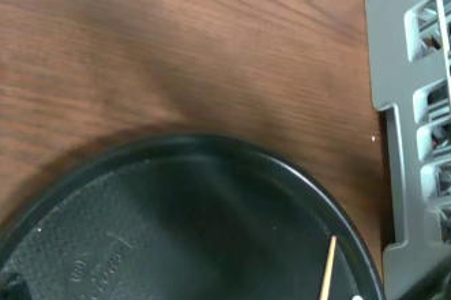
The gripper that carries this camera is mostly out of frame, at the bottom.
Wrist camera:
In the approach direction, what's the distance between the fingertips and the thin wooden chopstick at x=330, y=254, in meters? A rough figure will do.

The thin wooden chopstick at x=330, y=254 is 0.26 m ahead.

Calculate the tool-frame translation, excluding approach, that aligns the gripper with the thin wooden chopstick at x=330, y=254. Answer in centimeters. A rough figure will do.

The gripper should go 8 cm to the right and 21 cm down.

